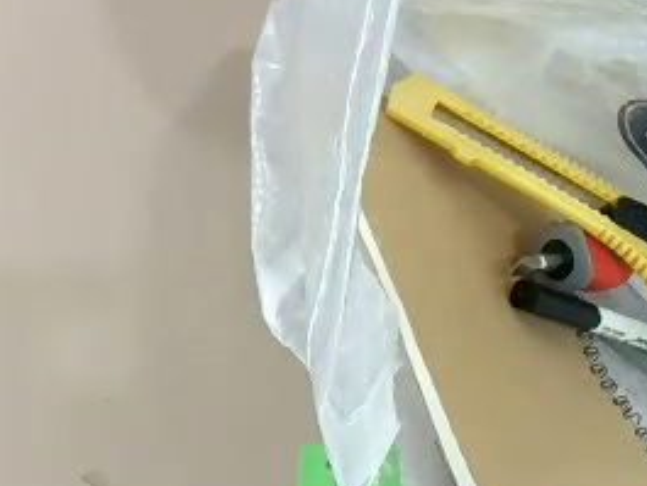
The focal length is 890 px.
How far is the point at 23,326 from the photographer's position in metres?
0.36

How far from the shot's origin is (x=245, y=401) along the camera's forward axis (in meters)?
0.37

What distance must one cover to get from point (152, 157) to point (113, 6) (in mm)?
67

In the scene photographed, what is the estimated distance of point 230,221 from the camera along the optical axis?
0.37m

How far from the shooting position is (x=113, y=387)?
0.36m

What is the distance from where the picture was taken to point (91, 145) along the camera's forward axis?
14.23 inches

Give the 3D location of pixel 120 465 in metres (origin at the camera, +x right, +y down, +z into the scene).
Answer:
(-0.087, 0.094, 0.365)

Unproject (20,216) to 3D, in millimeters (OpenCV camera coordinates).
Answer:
(-127, -12, 359)

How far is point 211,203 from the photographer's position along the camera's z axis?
1.206ft

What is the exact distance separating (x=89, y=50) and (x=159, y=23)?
32mm

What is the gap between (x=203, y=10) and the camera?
1.198ft

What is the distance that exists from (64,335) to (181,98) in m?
0.11

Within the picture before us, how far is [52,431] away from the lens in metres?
0.36

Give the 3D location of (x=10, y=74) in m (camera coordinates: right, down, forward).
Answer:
(-0.133, -0.071, 0.357)

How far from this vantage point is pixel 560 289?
0.30 m
